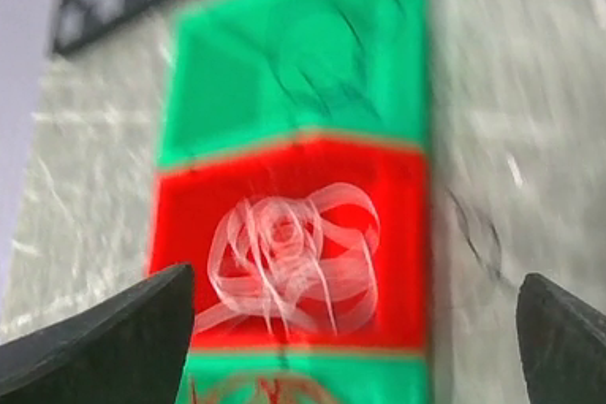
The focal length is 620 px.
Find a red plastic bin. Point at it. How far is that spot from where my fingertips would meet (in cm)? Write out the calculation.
Where the fingertips would meet: pixel (354, 285), depth ≈ 14.9 cm
Red plastic bin: pixel (303, 235), depth ≈ 42.5 cm
Forward = object depth - fingertip depth = 42.5 - 14.9 = 27.6 cm
Right of the fingertips ≈ -4.6 cm
Down from the fingertips ≈ -0.1 cm
Straight-line distance = sqrt(forward^2 + right^2 + down^2) = sqrt(27.6^2 + (-4.6)^2 + (-0.1)^2) = 28.0 cm
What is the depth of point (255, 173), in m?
0.390
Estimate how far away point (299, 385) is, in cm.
38.3
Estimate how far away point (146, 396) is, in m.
0.120
